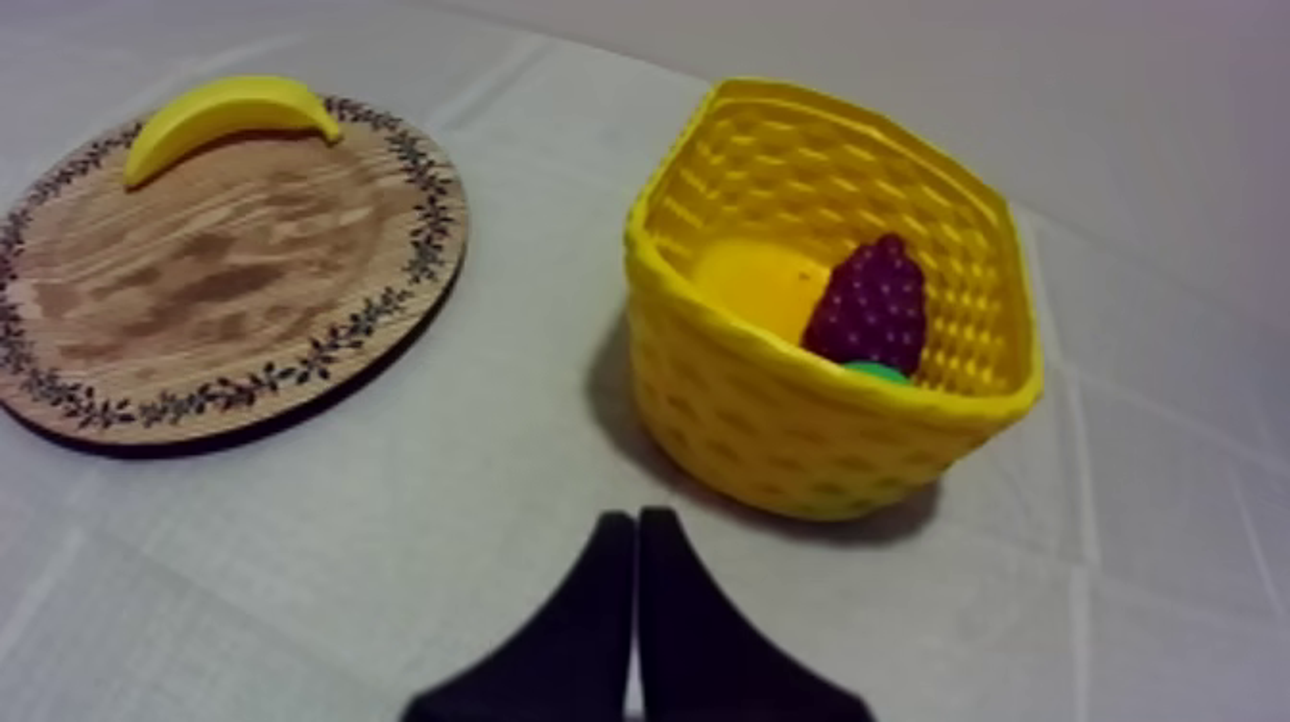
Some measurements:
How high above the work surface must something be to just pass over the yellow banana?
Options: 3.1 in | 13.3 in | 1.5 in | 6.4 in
1.5 in
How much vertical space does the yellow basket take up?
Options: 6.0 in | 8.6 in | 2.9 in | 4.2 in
4.2 in
